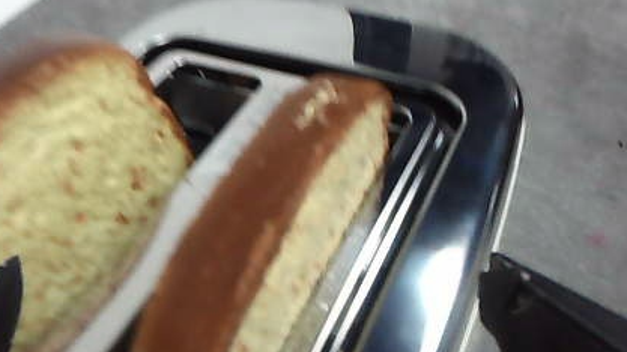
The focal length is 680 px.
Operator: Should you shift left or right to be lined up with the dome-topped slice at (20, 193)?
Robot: left
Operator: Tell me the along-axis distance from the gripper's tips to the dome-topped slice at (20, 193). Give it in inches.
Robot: around 2.0 inches
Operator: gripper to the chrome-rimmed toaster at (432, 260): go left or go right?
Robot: right
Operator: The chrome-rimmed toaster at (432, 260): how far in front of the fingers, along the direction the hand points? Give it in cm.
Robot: around 4.0 centimetres
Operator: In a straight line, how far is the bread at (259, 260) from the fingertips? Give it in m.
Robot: around 0.004 metres
